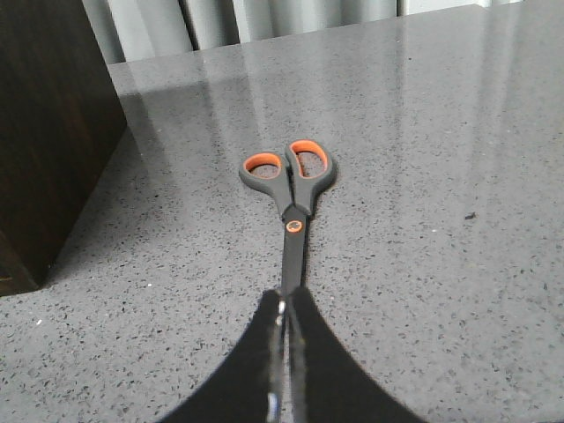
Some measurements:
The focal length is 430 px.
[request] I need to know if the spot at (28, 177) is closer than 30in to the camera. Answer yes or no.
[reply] yes
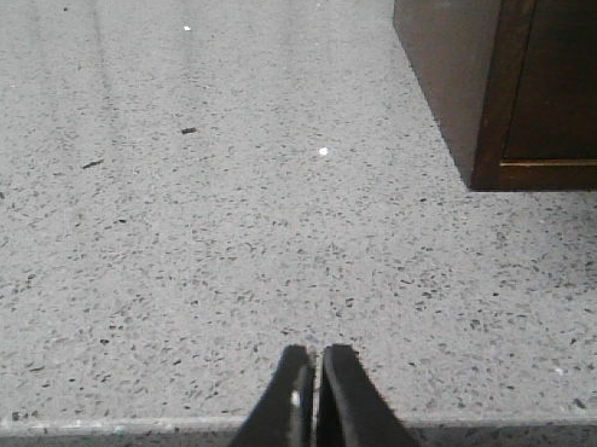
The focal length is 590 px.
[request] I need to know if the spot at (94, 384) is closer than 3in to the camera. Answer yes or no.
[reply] no
